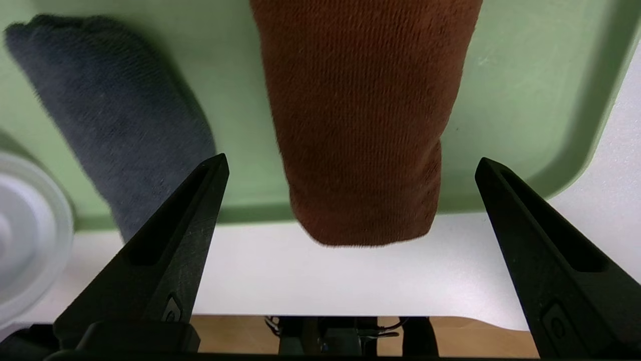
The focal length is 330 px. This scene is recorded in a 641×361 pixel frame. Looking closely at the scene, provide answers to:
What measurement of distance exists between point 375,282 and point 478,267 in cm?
7.5

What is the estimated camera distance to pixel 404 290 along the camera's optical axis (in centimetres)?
25.5

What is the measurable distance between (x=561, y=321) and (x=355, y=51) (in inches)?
3.57

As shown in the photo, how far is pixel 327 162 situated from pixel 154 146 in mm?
85

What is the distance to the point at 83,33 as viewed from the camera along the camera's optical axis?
0.411 feet

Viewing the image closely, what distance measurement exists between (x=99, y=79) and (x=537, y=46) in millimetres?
186

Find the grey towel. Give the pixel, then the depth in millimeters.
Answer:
[115, 126], 140 millimeters

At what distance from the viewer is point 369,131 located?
0.384 feet

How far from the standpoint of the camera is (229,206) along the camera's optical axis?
22.2 cm

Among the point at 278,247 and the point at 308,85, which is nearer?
the point at 308,85

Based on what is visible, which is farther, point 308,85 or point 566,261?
point 308,85

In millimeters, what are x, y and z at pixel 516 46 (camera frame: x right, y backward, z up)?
(86, -143, 61)

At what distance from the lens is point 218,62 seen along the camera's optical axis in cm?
16.3

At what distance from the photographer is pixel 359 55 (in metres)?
0.100

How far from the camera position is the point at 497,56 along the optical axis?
0.147 metres

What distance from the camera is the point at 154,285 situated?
7.2cm

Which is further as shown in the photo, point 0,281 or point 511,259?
point 0,281

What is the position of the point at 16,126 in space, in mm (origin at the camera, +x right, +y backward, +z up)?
(-192, -203, 37)
